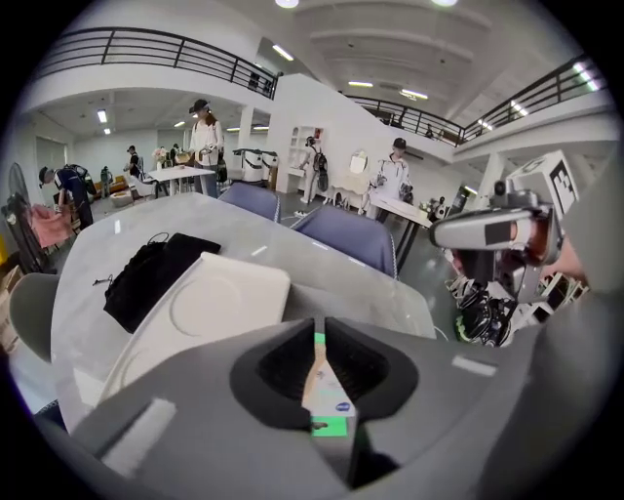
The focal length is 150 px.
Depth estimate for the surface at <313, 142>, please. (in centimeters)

304.5 cm

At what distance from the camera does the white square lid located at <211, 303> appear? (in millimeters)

141 mm

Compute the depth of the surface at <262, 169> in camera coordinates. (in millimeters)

3371 mm

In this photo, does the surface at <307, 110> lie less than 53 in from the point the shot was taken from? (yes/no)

no

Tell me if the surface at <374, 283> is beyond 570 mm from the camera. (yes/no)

no

